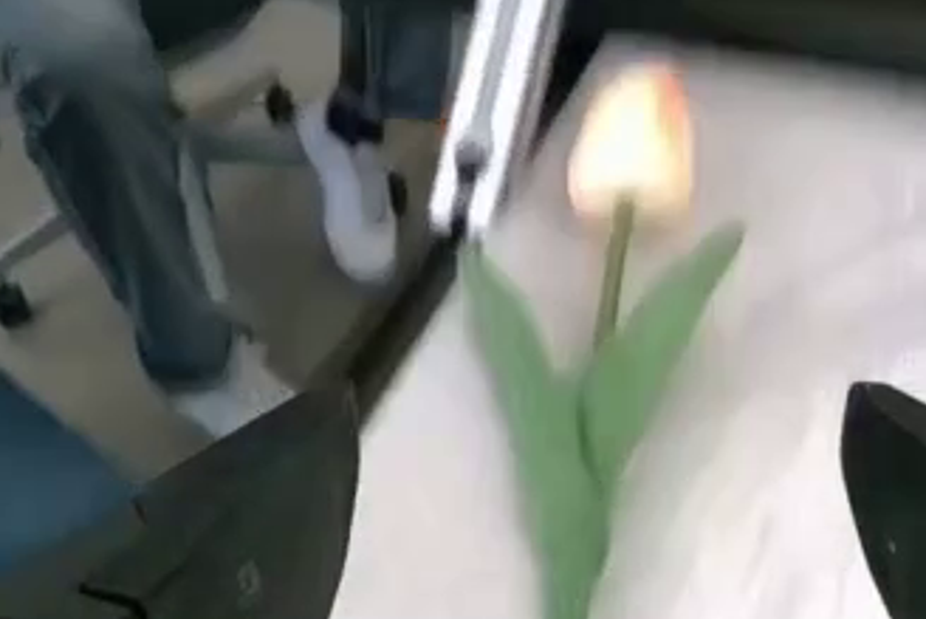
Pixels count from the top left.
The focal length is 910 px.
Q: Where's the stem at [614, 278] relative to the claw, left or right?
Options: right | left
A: right
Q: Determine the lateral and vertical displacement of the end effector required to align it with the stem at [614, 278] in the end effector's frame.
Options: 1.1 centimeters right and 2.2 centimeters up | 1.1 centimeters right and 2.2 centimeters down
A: 1.1 centimeters right and 2.2 centimeters down
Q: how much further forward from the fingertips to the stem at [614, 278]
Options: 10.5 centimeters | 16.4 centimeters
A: 10.5 centimeters
